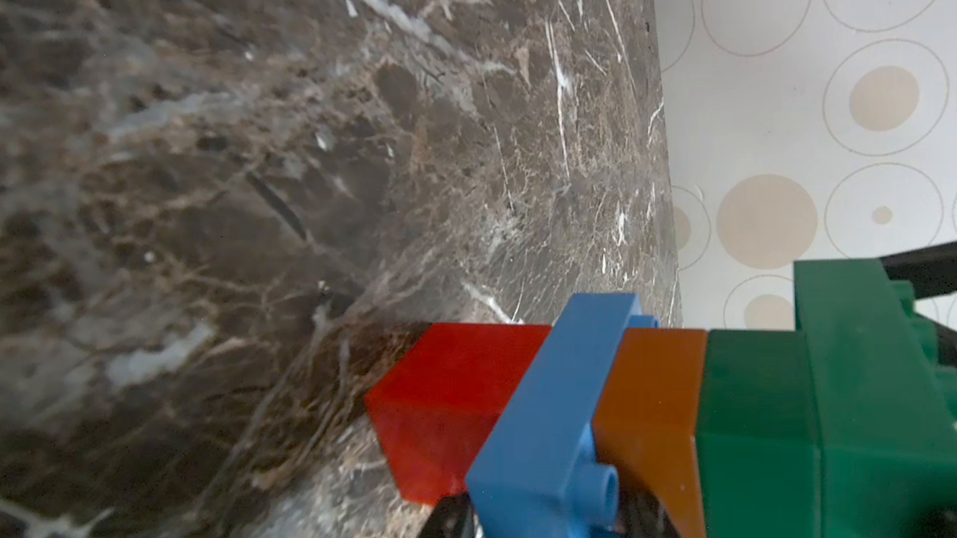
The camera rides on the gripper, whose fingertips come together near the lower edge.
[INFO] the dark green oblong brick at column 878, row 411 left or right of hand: right
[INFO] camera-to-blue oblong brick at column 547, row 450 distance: 3 inches
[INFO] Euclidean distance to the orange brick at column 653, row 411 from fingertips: 1 inch
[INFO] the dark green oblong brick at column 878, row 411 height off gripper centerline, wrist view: up 1 inch
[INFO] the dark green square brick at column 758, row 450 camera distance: 3 inches
